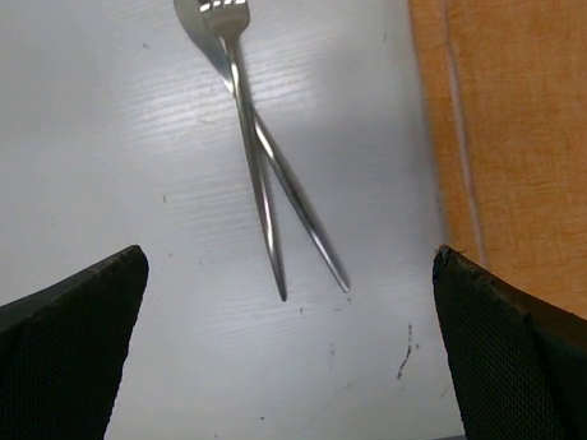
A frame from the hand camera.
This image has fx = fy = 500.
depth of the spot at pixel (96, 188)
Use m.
Approximately 0.323 meters
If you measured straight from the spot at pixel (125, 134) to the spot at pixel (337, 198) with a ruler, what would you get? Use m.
Approximately 0.138 meters
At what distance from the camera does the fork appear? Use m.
Approximately 0.287 meters
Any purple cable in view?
Nope
